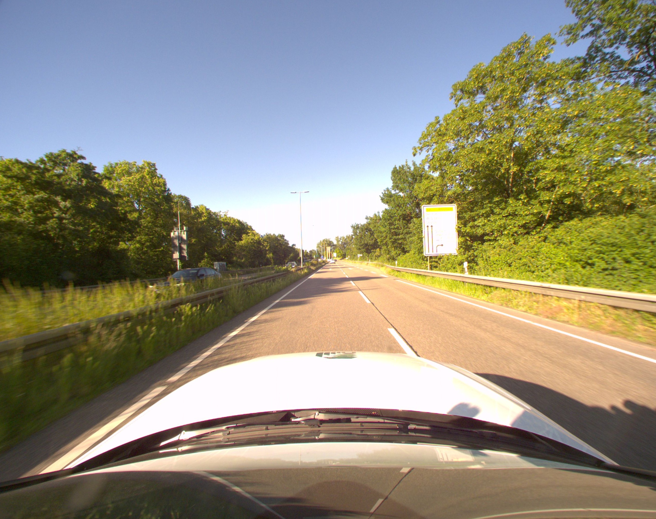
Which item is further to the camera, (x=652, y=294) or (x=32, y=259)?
(x=32, y=259)

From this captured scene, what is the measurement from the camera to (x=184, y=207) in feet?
96.4

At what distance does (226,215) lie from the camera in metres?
74.2

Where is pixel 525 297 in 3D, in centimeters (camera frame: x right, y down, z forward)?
(532, 106, 676)

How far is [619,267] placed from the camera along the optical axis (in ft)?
21.8

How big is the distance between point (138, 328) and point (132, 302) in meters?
0.63

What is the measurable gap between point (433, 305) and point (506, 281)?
2574 millimetres

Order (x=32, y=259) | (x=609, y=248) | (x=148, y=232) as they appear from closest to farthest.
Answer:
1. (x=609, y=248)
2. (x=32, y=259)
3. (x=148, y=232)

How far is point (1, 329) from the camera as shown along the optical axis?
2898mm

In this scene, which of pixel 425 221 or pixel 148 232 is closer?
pixel 425 221

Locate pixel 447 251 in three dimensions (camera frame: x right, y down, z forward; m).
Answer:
(7.31, -0.44, 15.68)

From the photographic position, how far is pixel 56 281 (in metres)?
14.6

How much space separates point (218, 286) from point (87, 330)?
4783mm

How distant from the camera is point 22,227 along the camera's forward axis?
1378 cm

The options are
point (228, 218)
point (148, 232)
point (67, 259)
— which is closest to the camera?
point (67, 259)

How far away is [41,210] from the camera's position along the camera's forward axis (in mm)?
15020

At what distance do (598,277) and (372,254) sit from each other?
60847 mm

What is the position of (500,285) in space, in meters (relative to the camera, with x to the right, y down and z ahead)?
(5.54, 0.90, 8.07)

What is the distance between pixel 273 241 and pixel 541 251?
7307 centimetres

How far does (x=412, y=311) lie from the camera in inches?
271

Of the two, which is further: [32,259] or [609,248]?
[32,259]

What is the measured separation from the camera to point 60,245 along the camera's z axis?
16.2 m

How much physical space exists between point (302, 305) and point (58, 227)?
54.1ft
